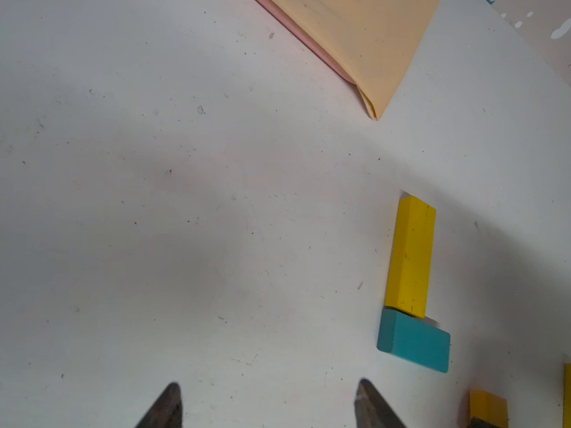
- pixel (346, 268) camera distance (cm): 23.2
- pixel (206, 410) camera distance (cm): 16.5
- farther from lens, pixel (407, 361) or pixel (1, 68): pixel (407, 361)
- more distant of pixel (462, 96) / pixel (109, 301): pixel (462, 96)
- measured depth of pixel (469, 42) (cm): 39.0
- measured distance pixel (109, 301) to pixel (407, 361) (cm): 22.0
- real distance pixel (346, 268) to pixel (1, 68) (cm): 24.2
